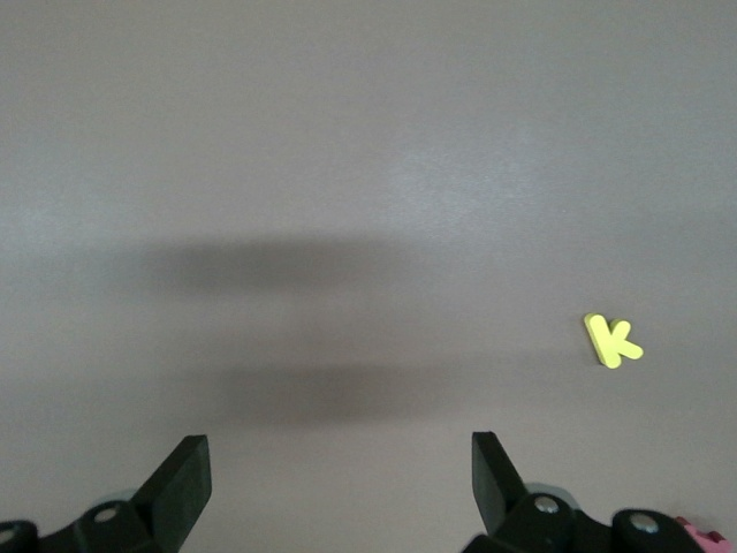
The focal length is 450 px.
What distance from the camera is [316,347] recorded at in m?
0.262

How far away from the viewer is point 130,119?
0.249 m

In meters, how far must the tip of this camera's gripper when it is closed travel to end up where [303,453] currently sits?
0.119

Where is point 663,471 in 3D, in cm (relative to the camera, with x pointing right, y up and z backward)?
(17.9, -11.8, -27.0)

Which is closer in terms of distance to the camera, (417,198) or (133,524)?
(133,524)

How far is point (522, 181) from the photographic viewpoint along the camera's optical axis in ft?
0.826

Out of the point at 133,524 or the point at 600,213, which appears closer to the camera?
the point at 133,524

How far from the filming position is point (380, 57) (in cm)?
24.5

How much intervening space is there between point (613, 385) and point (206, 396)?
0.243 m

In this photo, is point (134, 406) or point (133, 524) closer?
point (133, 524)

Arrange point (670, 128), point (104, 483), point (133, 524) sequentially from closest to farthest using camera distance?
point (133, 524) → point (670, 128) → point (104, 483)

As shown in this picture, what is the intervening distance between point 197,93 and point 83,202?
0.298ft

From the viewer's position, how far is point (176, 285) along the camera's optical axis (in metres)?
0.259

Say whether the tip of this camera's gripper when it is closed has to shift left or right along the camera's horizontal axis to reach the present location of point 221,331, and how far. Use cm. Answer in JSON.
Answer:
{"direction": "left", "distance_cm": 7.7}

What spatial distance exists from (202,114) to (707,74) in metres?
0.282

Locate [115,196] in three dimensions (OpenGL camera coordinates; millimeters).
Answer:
(-146, 47, -254)

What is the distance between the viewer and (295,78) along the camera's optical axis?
24.6 centimetres

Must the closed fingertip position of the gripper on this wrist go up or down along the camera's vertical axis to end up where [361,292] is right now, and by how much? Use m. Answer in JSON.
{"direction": "up", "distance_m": 0.052}

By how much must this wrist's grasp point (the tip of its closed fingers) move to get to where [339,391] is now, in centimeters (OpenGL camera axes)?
(-0.8, -0.7, -10.1)

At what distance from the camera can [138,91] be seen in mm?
247

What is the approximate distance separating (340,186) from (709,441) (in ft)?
0.884

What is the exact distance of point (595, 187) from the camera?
25.2 centimetres

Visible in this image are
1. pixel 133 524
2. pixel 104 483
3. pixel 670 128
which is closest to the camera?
pixel 133 524

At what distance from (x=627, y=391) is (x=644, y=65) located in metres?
0.187

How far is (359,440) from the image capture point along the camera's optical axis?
26.8 cm

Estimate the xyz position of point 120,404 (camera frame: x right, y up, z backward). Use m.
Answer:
(-0.151, -0.076, -0.267)

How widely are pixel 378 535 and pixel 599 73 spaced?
0.301 meters
